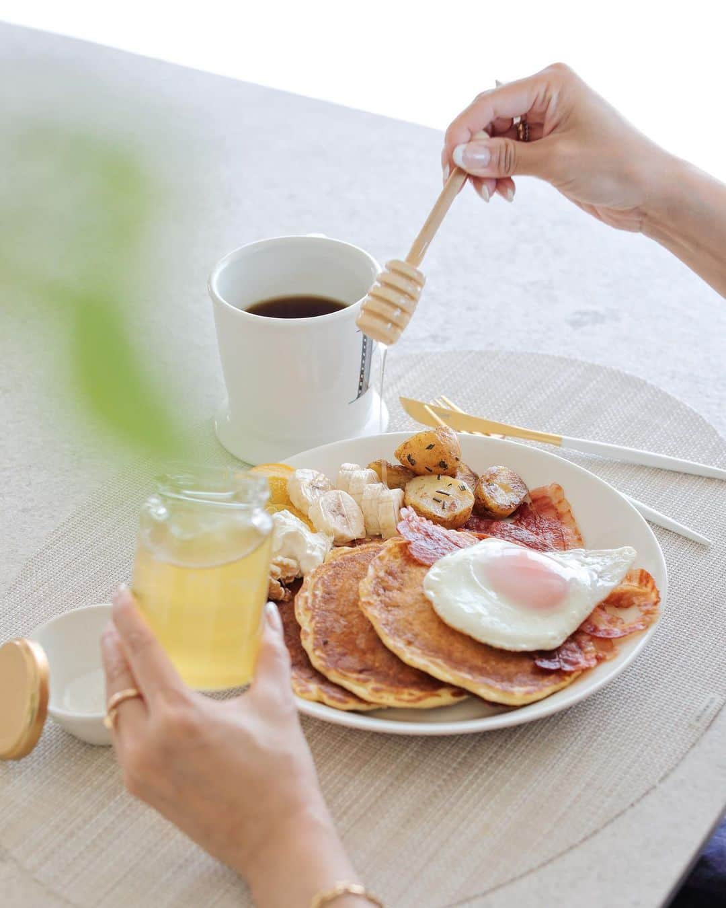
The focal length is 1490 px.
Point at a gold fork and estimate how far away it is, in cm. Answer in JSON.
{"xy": [637, 506], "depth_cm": 93.0}
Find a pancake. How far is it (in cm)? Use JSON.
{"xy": [444, 641], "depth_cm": 78.0}
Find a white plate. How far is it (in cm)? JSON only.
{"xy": [596, 533], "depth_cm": 89.2}
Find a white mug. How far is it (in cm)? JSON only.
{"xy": [294, 353], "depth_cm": 93.1}
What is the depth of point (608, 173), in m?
1.005
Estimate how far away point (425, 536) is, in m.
0.841
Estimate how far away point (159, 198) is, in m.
0.470
